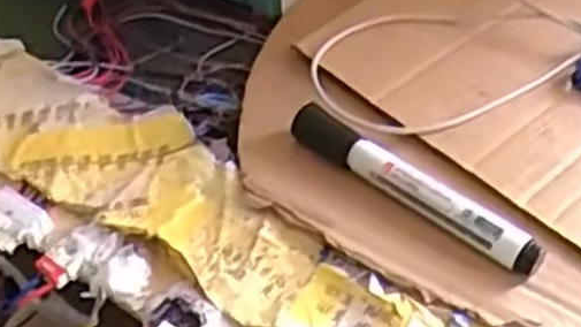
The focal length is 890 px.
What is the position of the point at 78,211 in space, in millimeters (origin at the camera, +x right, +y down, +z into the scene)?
(-96, 22, 412)

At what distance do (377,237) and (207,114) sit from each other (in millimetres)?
120

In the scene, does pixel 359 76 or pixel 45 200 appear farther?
pixel 359 76

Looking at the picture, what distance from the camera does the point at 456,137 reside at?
43.5cm

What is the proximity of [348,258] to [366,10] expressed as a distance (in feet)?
0.571

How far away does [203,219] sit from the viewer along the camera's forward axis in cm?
40.6

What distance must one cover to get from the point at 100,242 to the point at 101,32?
0.164 m

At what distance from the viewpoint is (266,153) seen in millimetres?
435

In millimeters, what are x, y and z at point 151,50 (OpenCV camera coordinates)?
(-80, -65, 520)

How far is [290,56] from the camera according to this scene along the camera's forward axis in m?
0.485

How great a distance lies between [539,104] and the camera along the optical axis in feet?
1.475

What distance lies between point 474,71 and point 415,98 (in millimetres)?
38

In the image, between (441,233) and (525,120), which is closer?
(441,233)

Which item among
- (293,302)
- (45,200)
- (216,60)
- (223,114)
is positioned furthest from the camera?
(216,60)

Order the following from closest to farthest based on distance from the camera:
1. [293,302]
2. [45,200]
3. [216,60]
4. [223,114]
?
1. [293,302]
2. [45,200]
3. [223,114]
4. [216,60]

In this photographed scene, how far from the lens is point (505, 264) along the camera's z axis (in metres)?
0.373

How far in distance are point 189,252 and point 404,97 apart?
0.463 ft

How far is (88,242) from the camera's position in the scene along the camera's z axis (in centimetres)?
39.4

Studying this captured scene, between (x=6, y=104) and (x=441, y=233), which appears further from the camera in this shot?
(x=6, y=104)

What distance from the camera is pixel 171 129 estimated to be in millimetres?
440

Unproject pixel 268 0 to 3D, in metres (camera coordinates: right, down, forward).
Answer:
(-0.012, -0.093, 0.512)

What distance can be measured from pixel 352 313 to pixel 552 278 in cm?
8.8

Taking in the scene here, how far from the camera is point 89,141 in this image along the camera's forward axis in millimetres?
438
